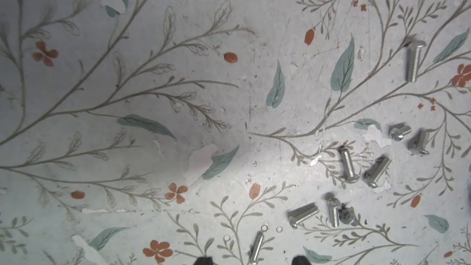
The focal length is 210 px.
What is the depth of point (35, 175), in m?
0.13
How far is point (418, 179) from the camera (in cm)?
16.7
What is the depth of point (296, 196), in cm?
15.6
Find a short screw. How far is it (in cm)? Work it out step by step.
Position in the image: (296, 219)
Endpoints: (290, 224), (315, 206)
Size in the image = sqrt((315 - 290)^2 + (224 - 206)^2) = 31 px
Physical size: about 2.3 cm
Depth = focal length * physical size / size in the image = 210 * 2.3 / 31 = 15.6 cm
